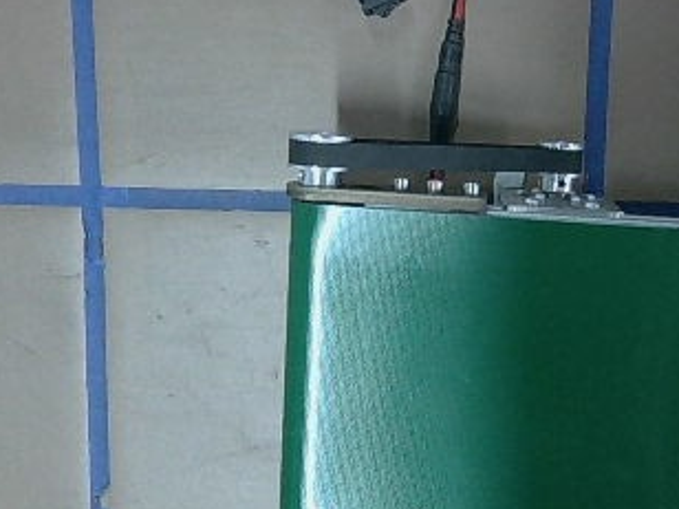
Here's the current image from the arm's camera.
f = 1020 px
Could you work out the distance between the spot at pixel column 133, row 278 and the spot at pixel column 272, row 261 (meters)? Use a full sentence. The direct distance between the spot at pixel column 133, row 278 and the spot at pixel column 272, row 261 works out to 0.069 metres.
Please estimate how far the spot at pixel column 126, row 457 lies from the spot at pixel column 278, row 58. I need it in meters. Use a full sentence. The distance separating the spot at pixel column 126, row 457 and the spot at pixel column 278, row 58 is roughly 0.212 metres.
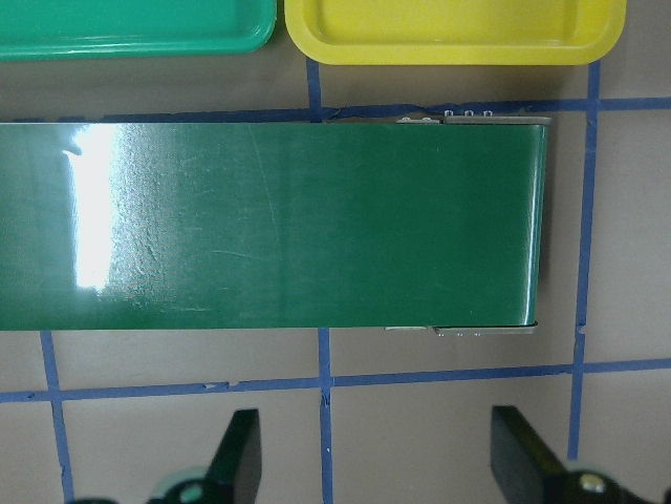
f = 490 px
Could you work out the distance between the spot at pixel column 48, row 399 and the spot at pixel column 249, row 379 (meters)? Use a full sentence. The direct distance between the spot at pixel column 48, row 399 and the spot at pixel column 249, row 379 works out to 0.184 metres.
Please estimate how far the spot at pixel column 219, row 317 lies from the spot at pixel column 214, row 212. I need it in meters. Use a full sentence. The distance separating the spot at pixel column 219, row 317 and the spot at pixel column 214, row 212 is roughly 0.078 metres.
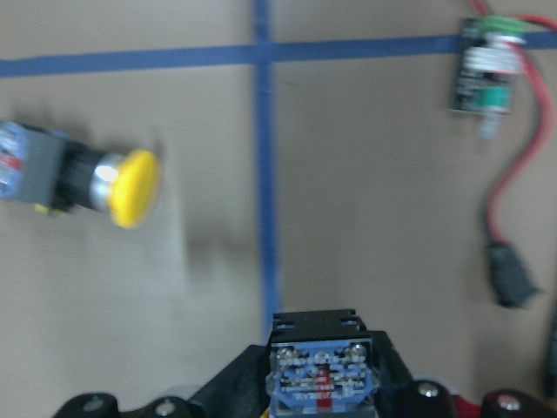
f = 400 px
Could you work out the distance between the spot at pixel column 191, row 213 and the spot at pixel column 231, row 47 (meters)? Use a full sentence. The direct distance between the spot at pixel column 191, row 213 and the spot at pixel column 231, row 47 works out to 0.092 metres.
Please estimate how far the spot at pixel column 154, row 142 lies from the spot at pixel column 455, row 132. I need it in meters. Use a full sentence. The distance separating the spot at pixel column 154, row 142 and the spot at pixel column 455, row 132 is roughly 0.168 metres.
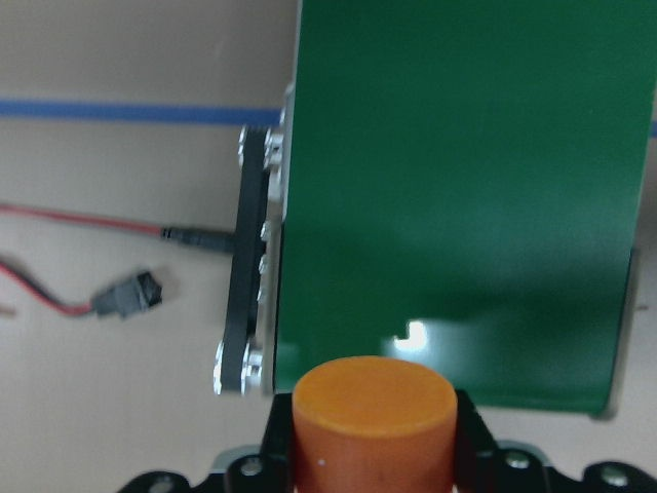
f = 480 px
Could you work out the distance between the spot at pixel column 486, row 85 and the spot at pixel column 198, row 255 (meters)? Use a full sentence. The direct distance between the spot at pixel column 486, row 85 and the spot at pixel column 198, row 255 works out to 0.180 metres.
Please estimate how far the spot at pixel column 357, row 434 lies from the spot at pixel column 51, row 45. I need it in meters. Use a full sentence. The distance separating the spot at pixel column 357, row 434 and the spot at pixel column 51, row 45 is roughly 0.274 metres.
